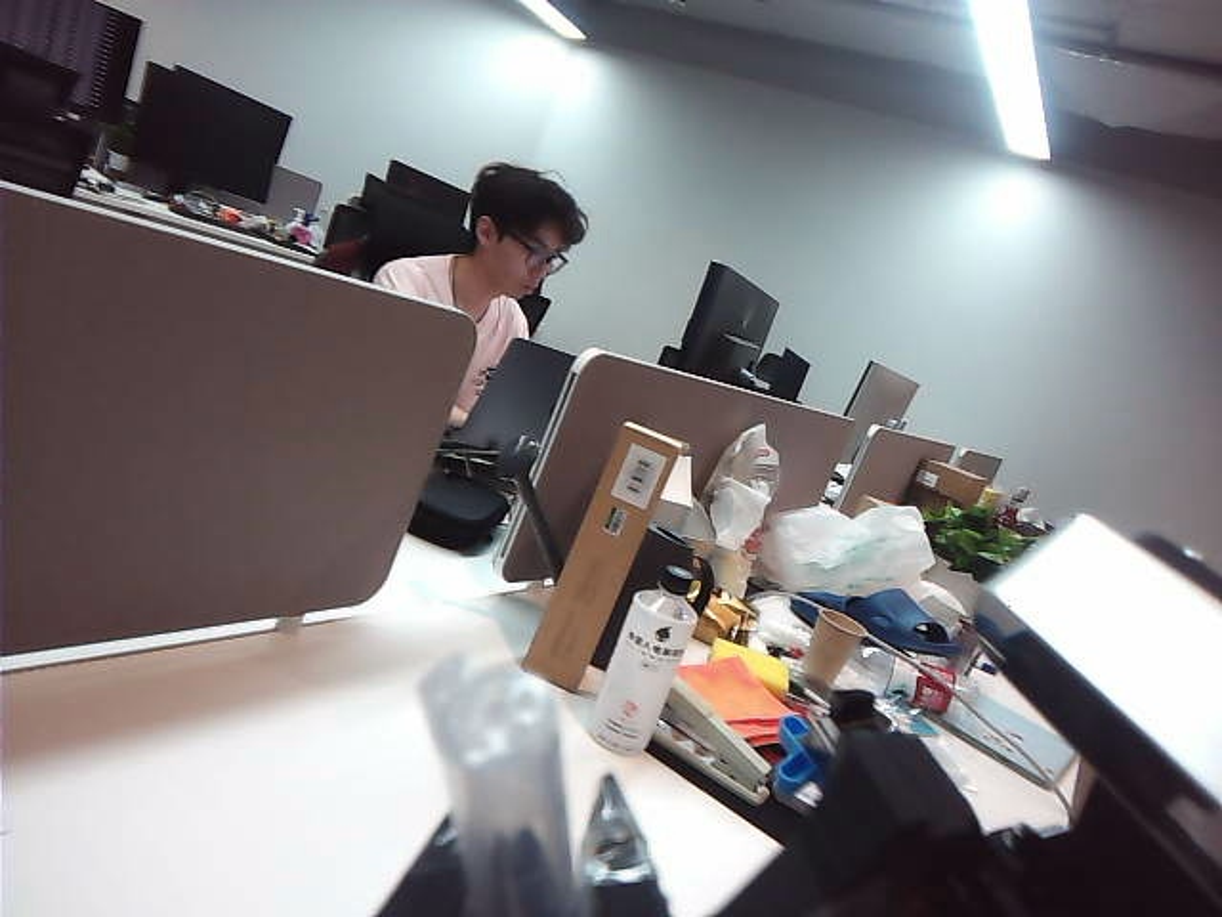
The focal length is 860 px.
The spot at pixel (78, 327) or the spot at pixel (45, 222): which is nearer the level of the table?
spot at pixel (78, 327)
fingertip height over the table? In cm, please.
37.0
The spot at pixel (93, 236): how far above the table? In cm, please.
33.0
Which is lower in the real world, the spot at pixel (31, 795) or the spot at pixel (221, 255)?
spot at pixel (31, 795)
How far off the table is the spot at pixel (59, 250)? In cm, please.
31.7
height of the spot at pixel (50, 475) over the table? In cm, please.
16.7
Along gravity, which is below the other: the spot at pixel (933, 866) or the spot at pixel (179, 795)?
spot at pixel (179, 795)
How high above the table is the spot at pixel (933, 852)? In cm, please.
34.2
